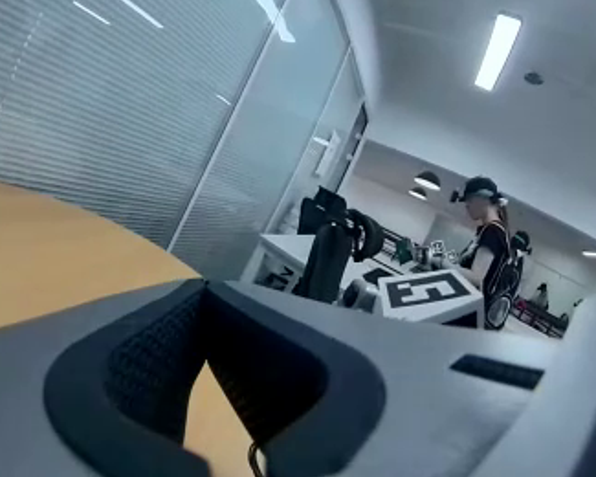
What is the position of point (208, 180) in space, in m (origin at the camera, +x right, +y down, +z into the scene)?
(-0.447, -0.281, 1.337)

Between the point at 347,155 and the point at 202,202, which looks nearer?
the point at 202,202

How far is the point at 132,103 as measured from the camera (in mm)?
733

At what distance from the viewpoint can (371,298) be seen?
0.749 ft

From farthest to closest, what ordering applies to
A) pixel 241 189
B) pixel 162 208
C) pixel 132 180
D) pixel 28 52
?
pixel 241 189 → pixel 162 208 → pixel 132 180 → pixel 28 52

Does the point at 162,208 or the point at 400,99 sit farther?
the point at 400,99

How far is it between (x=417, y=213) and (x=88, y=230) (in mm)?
4991

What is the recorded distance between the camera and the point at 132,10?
53.0 cm

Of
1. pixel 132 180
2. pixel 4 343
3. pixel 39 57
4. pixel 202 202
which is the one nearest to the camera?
pixel 4 343

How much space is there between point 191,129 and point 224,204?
2.023 ft

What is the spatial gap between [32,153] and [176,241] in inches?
35.51

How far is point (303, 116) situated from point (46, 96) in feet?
5.68

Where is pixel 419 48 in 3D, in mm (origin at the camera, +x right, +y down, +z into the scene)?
(1704, -2229, 3035)

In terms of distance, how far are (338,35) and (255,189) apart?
138.9 cm

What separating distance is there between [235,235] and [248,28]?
1.36 meters

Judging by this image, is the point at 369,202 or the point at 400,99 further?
the point at 369,202

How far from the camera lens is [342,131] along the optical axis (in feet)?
9.70

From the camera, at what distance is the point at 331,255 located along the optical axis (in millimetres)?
961

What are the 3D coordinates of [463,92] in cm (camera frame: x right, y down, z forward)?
(244.1, -181.8, 350.5)

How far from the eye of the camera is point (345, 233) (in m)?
1.01

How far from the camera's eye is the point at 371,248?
3.404ft

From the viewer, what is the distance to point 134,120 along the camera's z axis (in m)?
0.78

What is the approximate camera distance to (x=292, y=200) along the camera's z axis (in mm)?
2612
